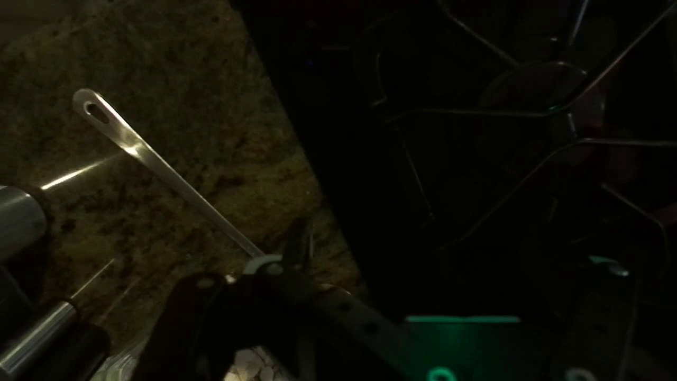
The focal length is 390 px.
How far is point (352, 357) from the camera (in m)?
0.08
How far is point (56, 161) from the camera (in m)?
0.32
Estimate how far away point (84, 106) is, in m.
0.30
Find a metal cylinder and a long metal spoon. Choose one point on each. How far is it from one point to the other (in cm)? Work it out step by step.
Metal cylinder: at (29, 344), depth ≈ 31.3 cm
Long metal spoon: at (92, 107), depth ≈ 30.6 cm
Offset in the image plane ≈ 19.7 cm
Depth offset = 31.3 − 30.6 = 0.7 cm
Straight-line distance = √(offset in the image plane² + depth offset²) = √(19.7² + 0.7²) = 19.7 cm
